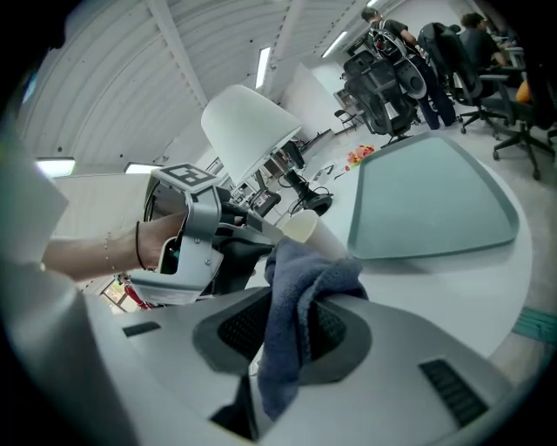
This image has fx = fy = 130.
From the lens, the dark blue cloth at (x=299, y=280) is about 85 millimetres away.
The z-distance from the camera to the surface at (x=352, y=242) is 200 millimetres.
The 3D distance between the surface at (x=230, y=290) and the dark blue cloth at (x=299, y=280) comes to 98 millimetres.
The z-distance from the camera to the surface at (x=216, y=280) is 129 millimetres.
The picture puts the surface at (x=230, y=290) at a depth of 137 millimetres.
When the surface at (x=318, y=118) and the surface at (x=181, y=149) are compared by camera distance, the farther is the surface at (x=318, y=118).
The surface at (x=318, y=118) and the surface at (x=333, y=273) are 5523 millimetres apart.
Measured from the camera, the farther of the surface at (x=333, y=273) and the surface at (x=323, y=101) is the surface at (x=323, y=101).
